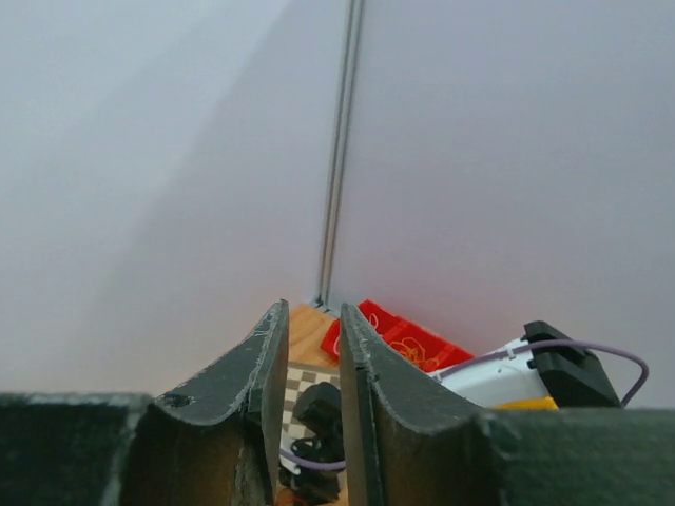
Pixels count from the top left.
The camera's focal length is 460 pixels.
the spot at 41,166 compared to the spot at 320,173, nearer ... spot at 41,166
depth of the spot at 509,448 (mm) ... 45
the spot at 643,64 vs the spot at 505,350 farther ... spot at 643,64
